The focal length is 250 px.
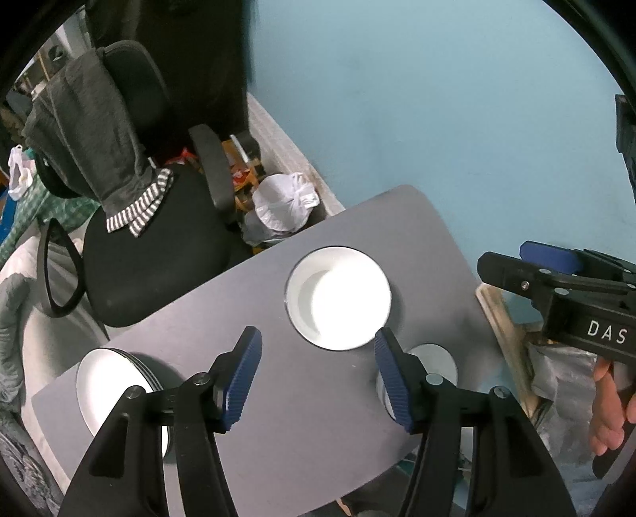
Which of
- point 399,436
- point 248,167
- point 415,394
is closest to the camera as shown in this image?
point 415,394

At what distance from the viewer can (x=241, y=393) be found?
82 mm

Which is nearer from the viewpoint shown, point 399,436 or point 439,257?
point 399,436

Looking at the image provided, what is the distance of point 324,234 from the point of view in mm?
346

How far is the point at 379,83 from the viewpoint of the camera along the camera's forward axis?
32.0 cm

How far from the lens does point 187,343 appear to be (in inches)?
10.92

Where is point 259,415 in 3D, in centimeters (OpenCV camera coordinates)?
(-7.5, 18.8, 26.7)

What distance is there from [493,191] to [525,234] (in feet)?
0.249

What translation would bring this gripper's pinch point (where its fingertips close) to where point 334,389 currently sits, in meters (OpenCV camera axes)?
(0.022, 0.123, 0.160)

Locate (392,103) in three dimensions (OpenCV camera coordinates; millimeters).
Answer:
(126, -278, 330)

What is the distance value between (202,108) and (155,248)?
0.597m

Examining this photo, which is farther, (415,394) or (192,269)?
(192,269)

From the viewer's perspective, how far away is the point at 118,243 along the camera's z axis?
0.494 metres

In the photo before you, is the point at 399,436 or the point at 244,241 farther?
the point at 244,241

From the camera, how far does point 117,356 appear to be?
0.688 feet

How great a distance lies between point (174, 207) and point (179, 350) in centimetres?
42.5

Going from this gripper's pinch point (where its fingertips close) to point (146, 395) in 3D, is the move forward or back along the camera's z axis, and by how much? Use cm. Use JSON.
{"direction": "back", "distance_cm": 6.7}

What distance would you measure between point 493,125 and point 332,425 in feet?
1.457

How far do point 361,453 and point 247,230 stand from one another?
705 millimetres

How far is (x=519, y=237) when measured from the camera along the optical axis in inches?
10.26

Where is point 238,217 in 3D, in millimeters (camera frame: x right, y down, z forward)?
(-268, -173, 787)

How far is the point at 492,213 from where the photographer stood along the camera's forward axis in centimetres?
28.8

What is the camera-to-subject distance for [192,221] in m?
0.542

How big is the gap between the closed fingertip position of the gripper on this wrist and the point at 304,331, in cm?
13.1

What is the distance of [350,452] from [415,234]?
34.5cm

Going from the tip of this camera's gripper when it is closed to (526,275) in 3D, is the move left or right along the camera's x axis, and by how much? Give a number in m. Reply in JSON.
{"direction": "right", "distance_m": 0.105}

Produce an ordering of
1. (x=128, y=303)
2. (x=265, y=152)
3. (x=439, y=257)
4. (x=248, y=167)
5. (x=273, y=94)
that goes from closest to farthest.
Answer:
(x=439, y=257), (x=128, y=303), (x=273, y=94), (x=248, y=167), (x=265, y=152)
